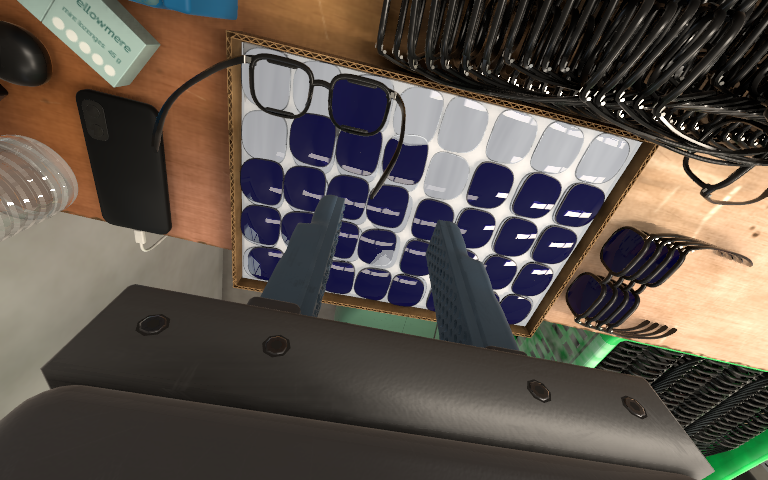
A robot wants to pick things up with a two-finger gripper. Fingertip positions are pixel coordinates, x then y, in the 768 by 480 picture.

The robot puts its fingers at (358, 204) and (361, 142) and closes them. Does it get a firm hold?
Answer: Yes

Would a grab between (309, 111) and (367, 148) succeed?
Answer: No

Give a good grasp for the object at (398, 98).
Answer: [[359, 147], [410, 182]]

